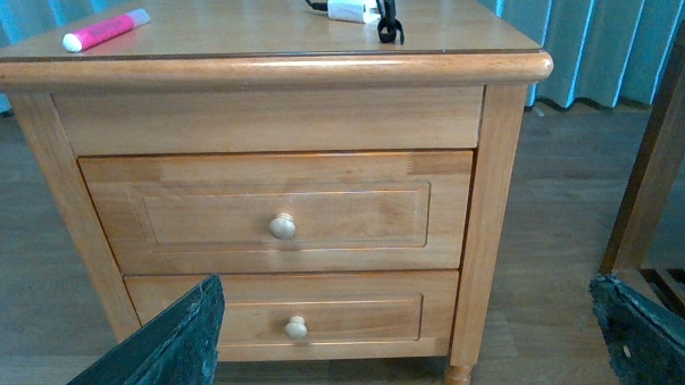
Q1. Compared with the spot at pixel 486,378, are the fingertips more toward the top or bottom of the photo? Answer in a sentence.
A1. The fingertips are nearer the top of the photo than the spot at pixel 486,378.

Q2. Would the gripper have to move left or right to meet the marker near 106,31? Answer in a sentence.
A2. The lateral correction needed for the marker near 106,31 is to the left.

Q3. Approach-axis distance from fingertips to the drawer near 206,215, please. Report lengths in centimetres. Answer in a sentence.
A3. The axial distance from the jaws to the drawer near 206,215 is 29.8 centimeters.

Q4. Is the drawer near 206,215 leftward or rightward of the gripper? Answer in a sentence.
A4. Compared with the jaws, the drawer near 206,215 is off to the left.

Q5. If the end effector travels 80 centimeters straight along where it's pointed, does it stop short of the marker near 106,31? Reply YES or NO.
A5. NO.

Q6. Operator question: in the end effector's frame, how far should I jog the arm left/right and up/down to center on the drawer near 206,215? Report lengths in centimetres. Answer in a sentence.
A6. To center the drawer near 206,215 on the tool axis, the gripper moves 16.7 centimeters to the left and 18.2 centimeters down.

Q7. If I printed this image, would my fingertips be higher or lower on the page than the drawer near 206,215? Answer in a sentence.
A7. The fingertips are lower in the image.

